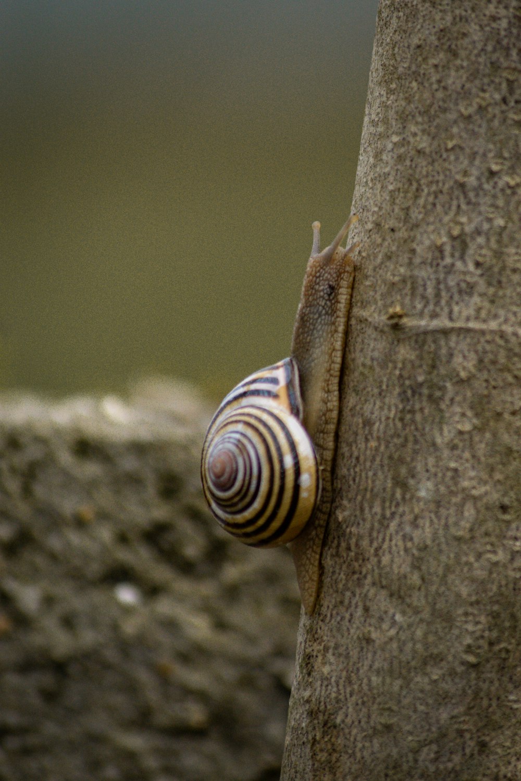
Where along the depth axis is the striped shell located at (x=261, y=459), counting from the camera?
It's about 12.5 centimeters away.
